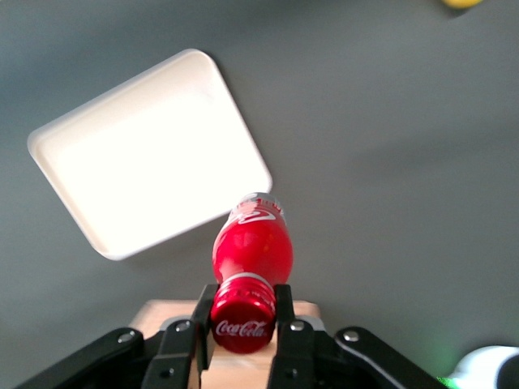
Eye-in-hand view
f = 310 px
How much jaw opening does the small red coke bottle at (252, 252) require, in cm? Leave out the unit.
4.2
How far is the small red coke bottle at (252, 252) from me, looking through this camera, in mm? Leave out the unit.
163
